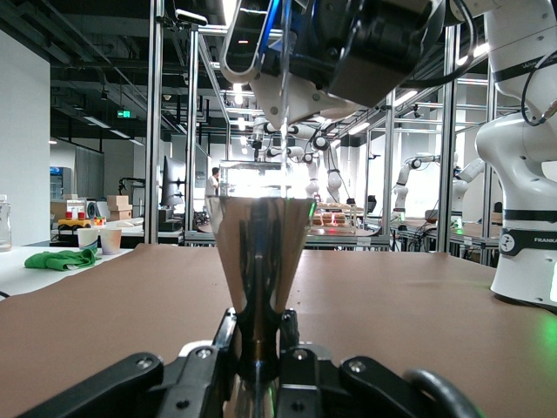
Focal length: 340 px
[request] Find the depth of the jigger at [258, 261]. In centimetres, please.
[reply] From where the picture was taken, the jigger at [258, 261] is about 13 cm away.
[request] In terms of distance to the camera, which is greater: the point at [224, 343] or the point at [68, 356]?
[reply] Between the point at [224, 343] and the point at [68, 356], the greater distance from the camera belongs to the point at [68, 356].
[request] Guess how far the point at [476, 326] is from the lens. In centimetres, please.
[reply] From where the picture was taken, the point at [476, 326] is about 54 cm away.
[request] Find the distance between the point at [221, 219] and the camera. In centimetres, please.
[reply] The distance from the camera to the point at [221, 219] comes out to 13 cm.
